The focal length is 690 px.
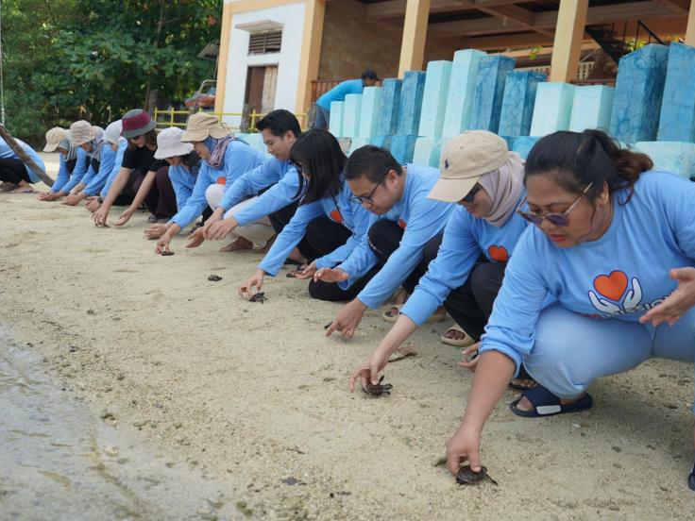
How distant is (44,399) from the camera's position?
223 centimetres

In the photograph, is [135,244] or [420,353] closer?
[420,353]

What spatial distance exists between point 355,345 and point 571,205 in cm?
142

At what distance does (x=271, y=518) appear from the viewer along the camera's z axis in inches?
62.9

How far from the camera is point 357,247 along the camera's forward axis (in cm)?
336

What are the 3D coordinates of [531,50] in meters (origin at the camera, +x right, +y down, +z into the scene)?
(3.40, -3.89, 12.65)

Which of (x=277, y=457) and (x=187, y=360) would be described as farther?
(x=187, y=360)

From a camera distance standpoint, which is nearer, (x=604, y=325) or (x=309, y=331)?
(x=604, y=325)

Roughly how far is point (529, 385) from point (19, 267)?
3154 millimetres

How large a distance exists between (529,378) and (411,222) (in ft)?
2.58

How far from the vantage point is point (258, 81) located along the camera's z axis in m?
11.0

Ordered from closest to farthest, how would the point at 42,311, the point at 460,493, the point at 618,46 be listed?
the point at 460,493, the point at 42,311, the point at 618,46

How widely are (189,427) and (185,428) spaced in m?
0.01

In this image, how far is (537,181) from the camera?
174 centimetres

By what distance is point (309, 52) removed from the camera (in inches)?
386

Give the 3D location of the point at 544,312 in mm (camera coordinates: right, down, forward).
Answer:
(596, 159, 2069)

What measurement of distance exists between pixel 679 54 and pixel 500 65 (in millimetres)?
1324

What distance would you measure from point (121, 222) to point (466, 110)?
9.77ft

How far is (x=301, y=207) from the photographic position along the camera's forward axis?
3.78 m

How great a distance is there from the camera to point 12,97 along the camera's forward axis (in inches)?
740

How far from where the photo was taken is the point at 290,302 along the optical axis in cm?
362

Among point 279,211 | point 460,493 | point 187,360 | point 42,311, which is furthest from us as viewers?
point 279,211

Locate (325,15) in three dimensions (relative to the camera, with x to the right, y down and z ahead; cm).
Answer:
(-33, -362, 1015)
